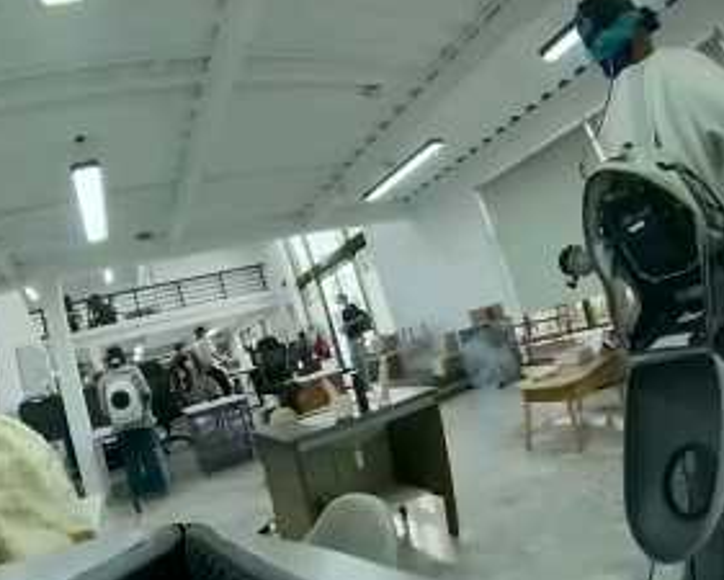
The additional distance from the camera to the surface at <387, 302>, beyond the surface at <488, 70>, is 2.25 m.
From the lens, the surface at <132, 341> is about 4.04 m away.
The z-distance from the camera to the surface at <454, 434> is 3.50 m.
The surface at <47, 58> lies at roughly 1.43 m from the camera.
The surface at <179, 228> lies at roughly 3.70 m from the camera.
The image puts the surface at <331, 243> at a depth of 5.39 m.
